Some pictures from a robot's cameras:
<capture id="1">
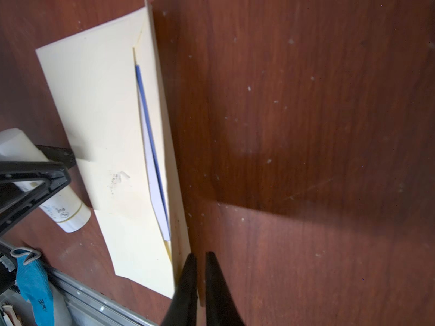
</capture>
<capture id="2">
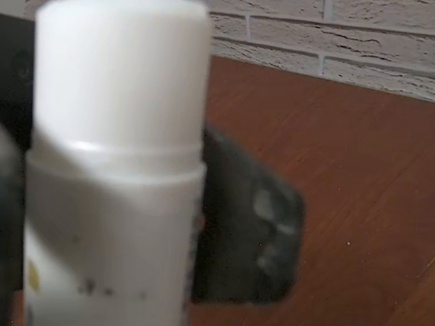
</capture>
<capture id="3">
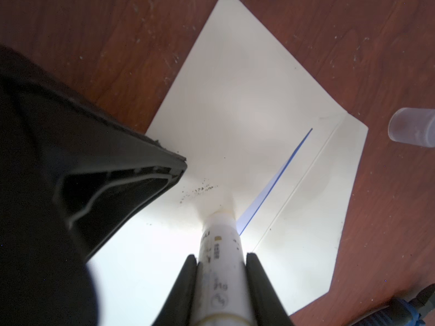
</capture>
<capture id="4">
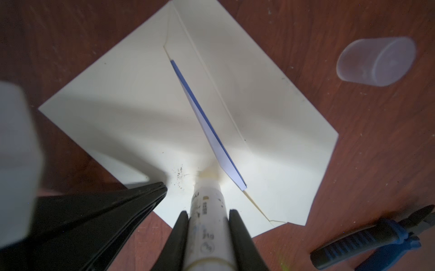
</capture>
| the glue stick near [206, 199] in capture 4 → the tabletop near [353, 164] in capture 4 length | 0.15 m. |
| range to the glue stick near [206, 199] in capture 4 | 0.10 m. |
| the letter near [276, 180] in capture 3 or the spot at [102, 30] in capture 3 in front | The spot at [102, 30] in capture 3. |
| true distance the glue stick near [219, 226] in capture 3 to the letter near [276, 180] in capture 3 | 0.06 m. |
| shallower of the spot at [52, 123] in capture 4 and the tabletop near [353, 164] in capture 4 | The spot at [52, 123] in capture 4. |
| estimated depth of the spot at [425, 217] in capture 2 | 0.50 m. |
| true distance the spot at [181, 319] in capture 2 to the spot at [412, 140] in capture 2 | 0.59 m. |
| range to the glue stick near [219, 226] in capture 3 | 0.11 m. |
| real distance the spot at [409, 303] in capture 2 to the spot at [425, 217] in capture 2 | 0.11 m. |
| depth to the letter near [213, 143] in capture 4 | 0.13 m. |
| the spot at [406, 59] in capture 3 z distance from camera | 0.13 m. |
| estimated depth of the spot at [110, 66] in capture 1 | 0.11 m. |
